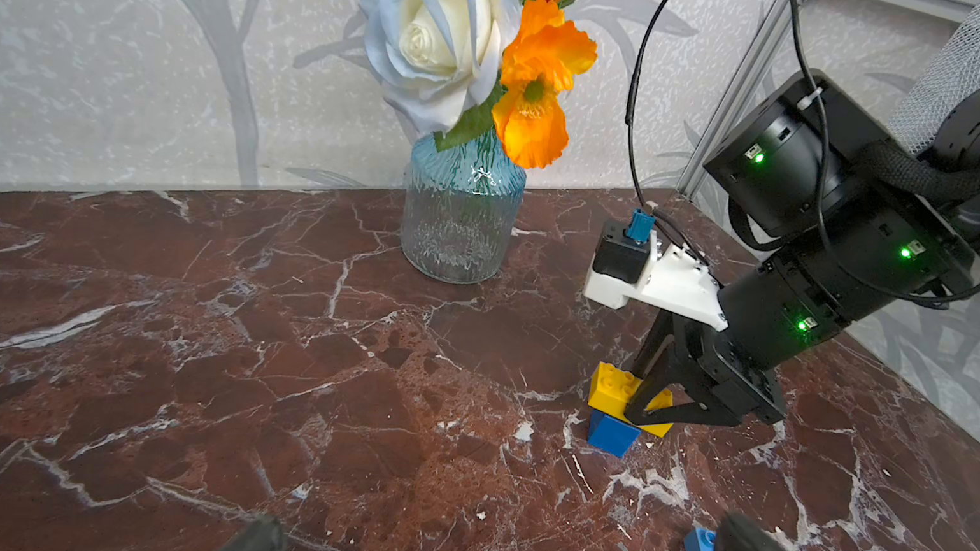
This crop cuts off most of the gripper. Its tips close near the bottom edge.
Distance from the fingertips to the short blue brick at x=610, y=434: 287 millimeters.
